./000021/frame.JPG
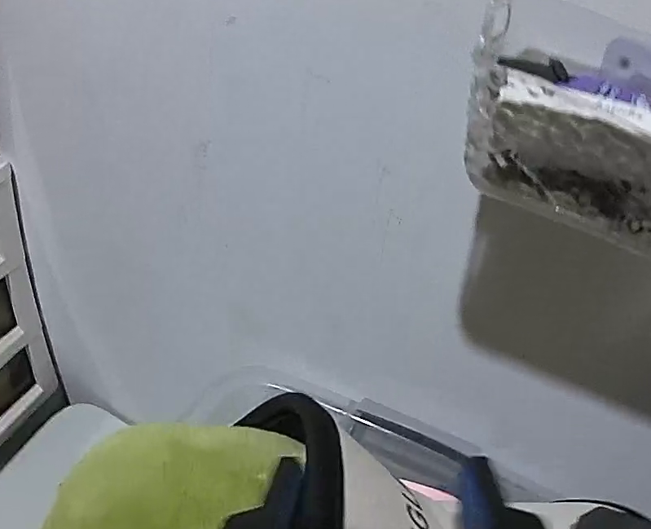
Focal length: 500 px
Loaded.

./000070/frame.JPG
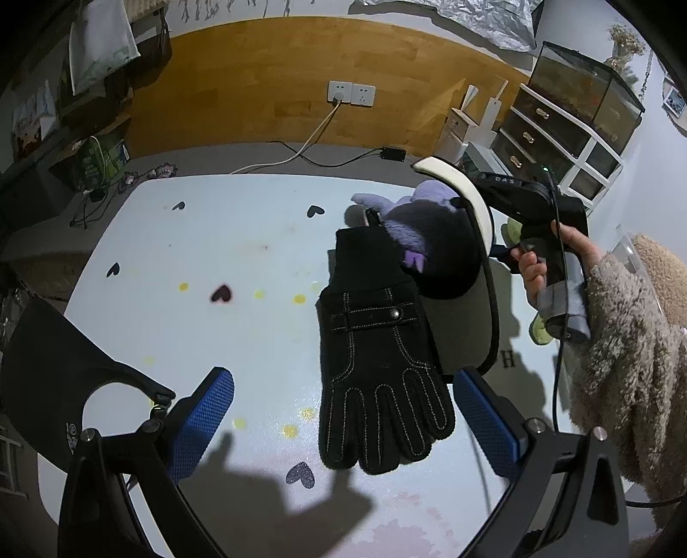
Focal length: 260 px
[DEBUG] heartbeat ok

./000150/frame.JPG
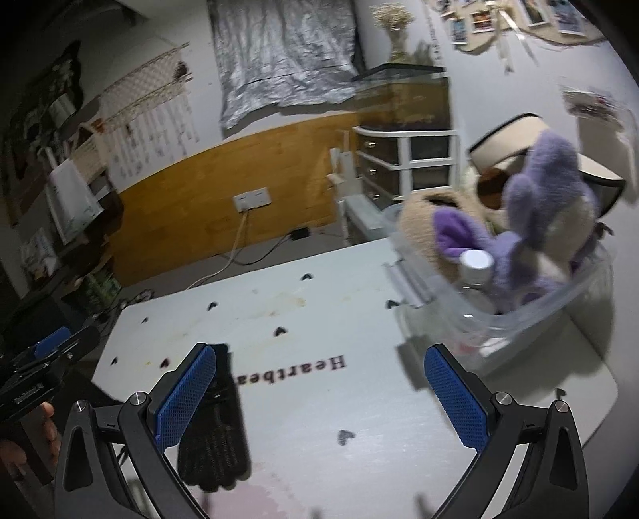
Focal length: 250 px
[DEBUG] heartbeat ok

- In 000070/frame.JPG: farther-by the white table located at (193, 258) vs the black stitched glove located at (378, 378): 0.088m.
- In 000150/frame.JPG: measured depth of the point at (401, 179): 0.616m.
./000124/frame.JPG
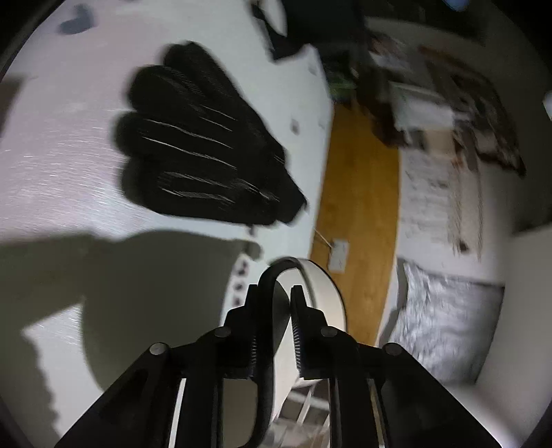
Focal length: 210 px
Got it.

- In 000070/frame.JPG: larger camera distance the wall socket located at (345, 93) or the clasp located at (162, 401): The wall socket.
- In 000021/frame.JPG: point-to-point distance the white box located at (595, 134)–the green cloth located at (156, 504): 0.162m.
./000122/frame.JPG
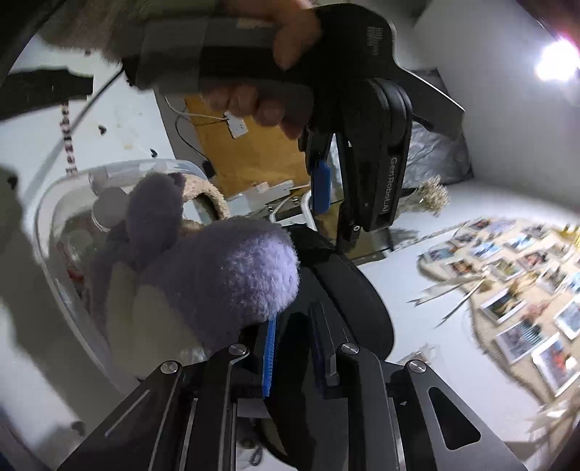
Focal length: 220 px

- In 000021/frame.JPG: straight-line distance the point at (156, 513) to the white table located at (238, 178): 0.209m.
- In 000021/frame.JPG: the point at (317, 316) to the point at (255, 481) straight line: 0.194m.
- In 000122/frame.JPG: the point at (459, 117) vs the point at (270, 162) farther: The point at (270, 162).
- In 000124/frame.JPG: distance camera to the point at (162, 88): 0.096m.
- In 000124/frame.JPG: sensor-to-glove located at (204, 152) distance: 0.133m.
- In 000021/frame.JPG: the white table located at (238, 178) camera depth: 0.287m.
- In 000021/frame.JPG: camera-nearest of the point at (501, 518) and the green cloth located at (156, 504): The point at (501, 518).
